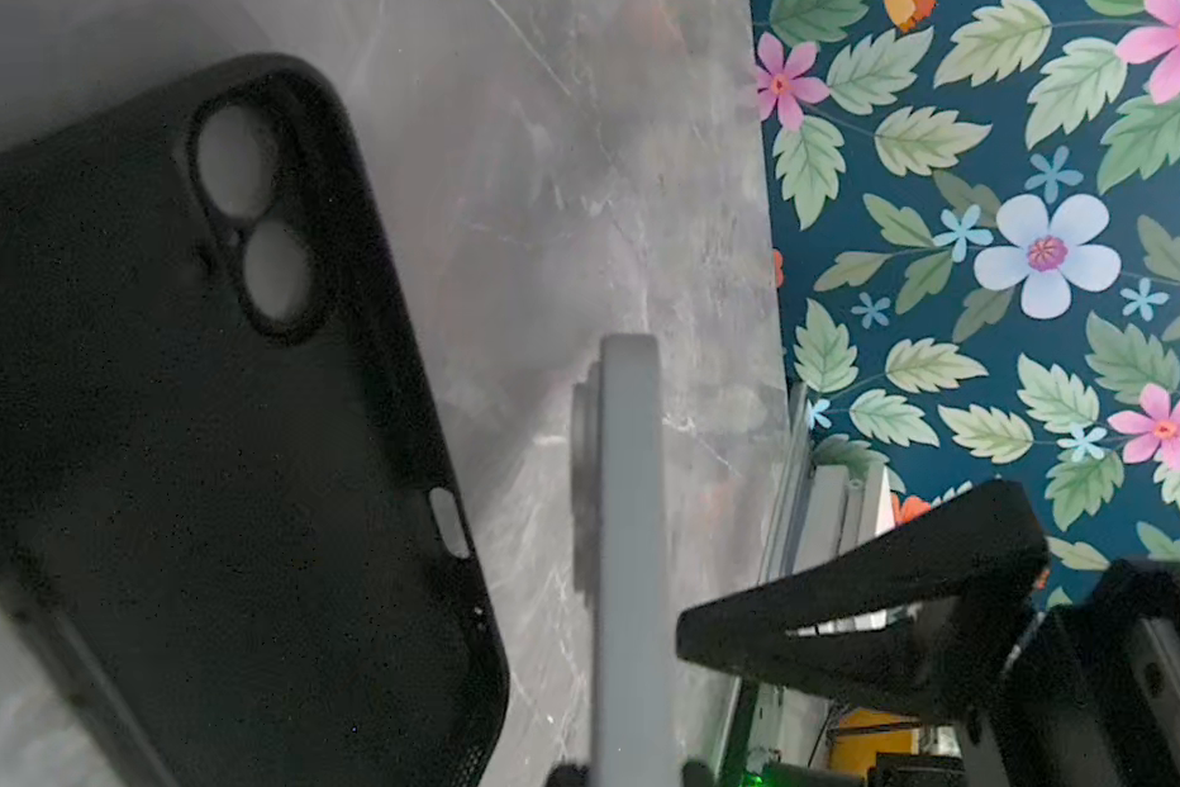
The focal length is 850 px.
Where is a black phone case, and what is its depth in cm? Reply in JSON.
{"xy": [185, 468], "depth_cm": 12.7}
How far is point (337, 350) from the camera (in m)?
0.157
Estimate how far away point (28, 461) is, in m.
0.104
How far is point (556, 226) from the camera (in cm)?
24.8
